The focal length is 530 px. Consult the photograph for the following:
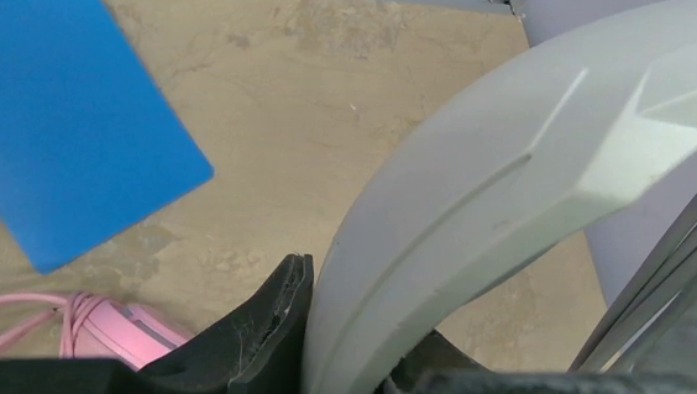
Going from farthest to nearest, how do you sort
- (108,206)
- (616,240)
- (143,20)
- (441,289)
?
(616,240)
(143,20)
(108,206)
(441,289)

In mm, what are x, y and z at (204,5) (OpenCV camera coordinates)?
(-146, -194, 534)

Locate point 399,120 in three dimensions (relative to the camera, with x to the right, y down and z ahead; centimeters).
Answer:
(5.8, -8.5, 58.9)

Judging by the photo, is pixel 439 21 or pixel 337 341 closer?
pixel 337 341

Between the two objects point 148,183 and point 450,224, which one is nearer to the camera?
point 450,224

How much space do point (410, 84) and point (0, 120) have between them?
40.2cm

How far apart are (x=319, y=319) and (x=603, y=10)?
68.6 centimetres

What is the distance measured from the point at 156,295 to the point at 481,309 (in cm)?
32.3

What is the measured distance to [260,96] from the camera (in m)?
0.529

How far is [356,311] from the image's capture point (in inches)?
2.96

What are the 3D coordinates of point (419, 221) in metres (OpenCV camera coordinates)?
(0.010, 0.003, 0.072)

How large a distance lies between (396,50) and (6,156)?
1.326ft

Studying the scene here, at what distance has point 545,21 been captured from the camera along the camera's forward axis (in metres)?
0.718

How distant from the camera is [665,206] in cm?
58.6

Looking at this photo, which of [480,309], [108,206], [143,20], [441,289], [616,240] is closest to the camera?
[441,289]

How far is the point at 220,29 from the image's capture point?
0.534m

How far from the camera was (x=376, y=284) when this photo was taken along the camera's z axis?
7.4 cm

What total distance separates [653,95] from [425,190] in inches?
1.20

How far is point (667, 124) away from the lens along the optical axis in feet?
0.190

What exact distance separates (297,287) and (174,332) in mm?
285

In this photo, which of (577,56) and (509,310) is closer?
(577,56)

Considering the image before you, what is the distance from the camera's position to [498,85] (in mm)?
76

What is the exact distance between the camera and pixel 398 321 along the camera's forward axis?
2.73 inches
